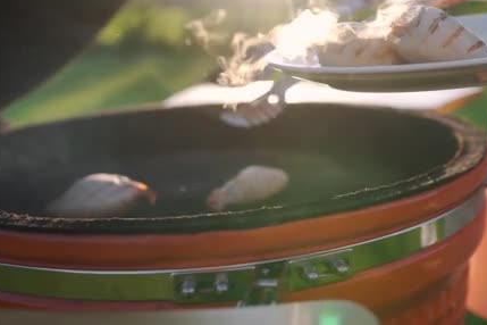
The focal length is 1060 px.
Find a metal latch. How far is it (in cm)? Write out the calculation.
Pixel: (211, 285)
Edges: (174, 290), (252, 281)
Size in pixels = √((252 - 174)² + (290 - 281)²) = 79 px
True size ≈ 6.2 cm
Depth = focal length · true size / size in pixels = 1060 · 6.2 / 79 = 83.2 cm
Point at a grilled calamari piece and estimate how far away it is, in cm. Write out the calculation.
Pixel: (100, 197)
Edges: (47, 207), (151, 190)
Size in pixels = √((151 - 47)² + (207 - 190)²) = 105 px
True size ≈ 9.2 cm
Depth = focal length · true size / size in pixels = 1060 · 9.2 / 105 = 92.9 cm
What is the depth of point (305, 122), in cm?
104.6
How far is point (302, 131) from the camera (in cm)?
104.9
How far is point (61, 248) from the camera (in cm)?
82.6
